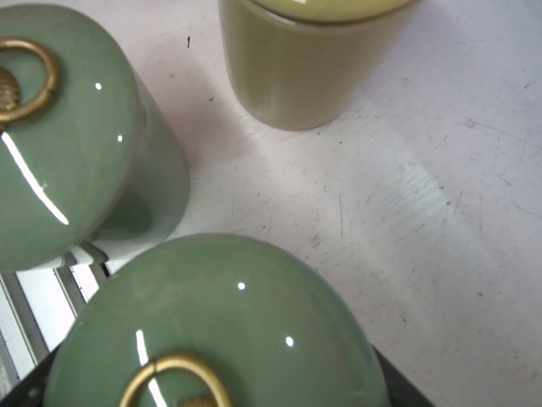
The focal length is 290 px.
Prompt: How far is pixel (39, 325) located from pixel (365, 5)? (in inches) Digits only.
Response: 7.9

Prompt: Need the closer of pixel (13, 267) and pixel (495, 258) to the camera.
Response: pixel (13, 267)

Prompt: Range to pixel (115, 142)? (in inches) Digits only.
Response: 2.8

